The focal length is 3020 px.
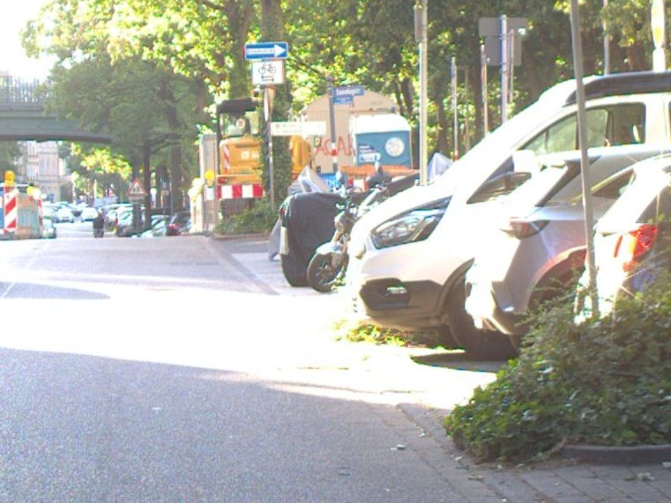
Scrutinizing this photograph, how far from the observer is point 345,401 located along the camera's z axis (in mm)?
19249

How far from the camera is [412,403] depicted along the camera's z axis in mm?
19049

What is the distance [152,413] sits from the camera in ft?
60.1

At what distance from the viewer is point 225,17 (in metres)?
68.3

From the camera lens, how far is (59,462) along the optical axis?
603 inches

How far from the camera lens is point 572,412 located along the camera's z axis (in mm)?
14715

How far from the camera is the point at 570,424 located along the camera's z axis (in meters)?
14.7

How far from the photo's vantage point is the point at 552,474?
14.4m

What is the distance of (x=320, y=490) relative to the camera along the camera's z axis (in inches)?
550
